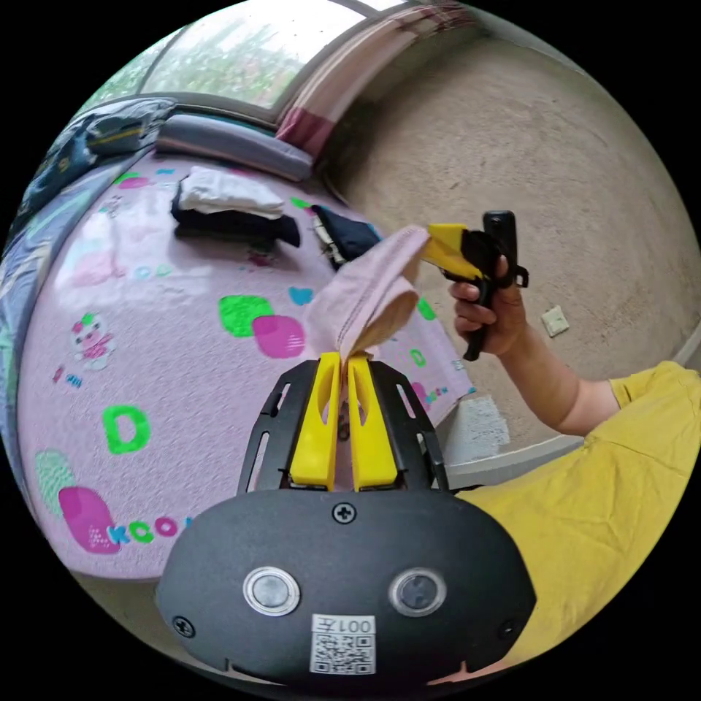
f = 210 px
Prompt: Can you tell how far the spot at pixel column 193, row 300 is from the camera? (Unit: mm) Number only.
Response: 305

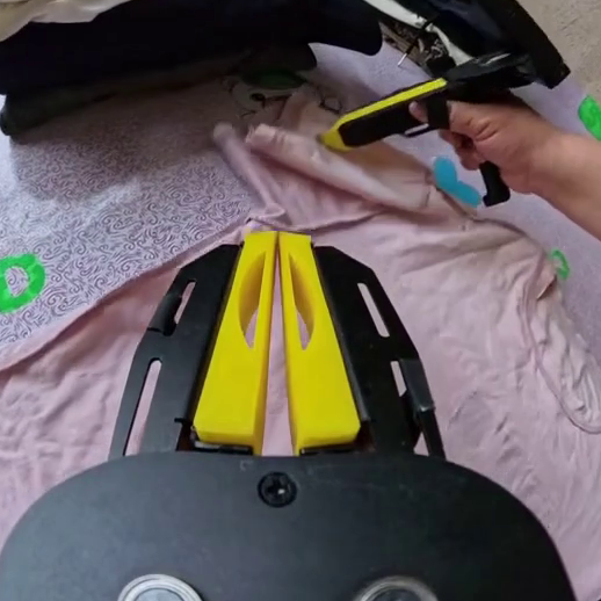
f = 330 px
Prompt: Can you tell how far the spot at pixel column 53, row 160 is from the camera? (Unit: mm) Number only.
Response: 181

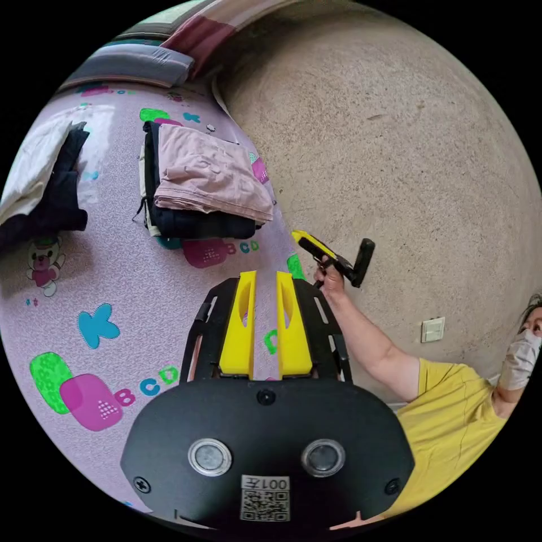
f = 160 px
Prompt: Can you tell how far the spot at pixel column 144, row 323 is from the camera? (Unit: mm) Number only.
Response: 252

